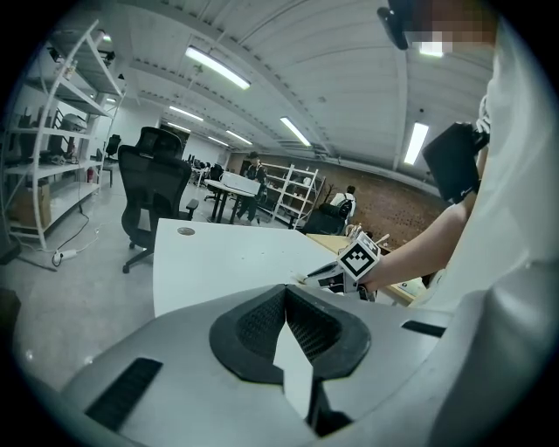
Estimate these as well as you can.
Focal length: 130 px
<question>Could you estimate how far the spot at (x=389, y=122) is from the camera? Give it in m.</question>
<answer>1.61 meters</answer>
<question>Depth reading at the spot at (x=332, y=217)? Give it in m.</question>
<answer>1.83 meters</answer>
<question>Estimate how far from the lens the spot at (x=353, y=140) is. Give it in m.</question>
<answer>2.80 meters</answer>
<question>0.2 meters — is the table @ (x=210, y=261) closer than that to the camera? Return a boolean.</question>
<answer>False</answer>
